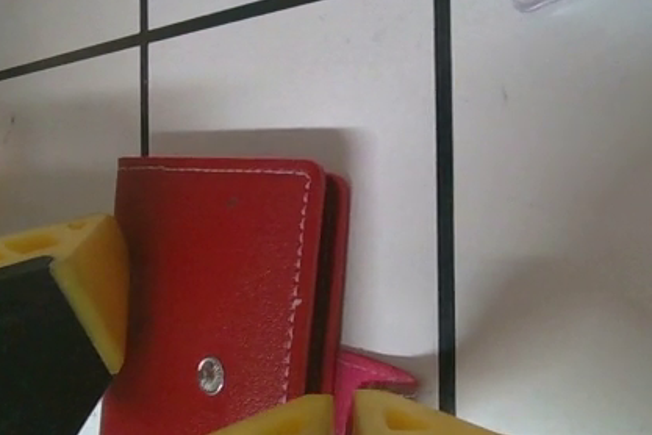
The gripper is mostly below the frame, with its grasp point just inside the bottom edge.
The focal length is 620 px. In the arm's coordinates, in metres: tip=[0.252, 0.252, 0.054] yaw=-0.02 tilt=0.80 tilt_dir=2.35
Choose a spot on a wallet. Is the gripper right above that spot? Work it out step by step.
Wallet: at (238, 241)
Where the gripper would land: (467, 371)
Error right in the picture ≈ -0.048 m
Error up in the picture ≈ 0.028 m
Picture right, in the arm's axes = (cos(yaw), sin(yaw)) = (cos(-0.02), sin(-0.02)) = (1.000, -0.020)
Picture up, in the arm's axes = (-sin(yaw), cos(yaw)) = (0.020, 1.000)
Move = error right × picture right + error up × picture up = -0.048 × (1.000, -0.020) + 0.028 × (0.020, 1.000) = (-0.047, 0.029) m
Goal = tip + move = (0.252, 0.252) + (-0.047, 0.029) = (0.205, 0.281) m
Distance to move = √((-0.047)² + 0.029²) = 0.055 m
Lined up (within 0.02 m)? 0.055 ≥ 0.02, so no
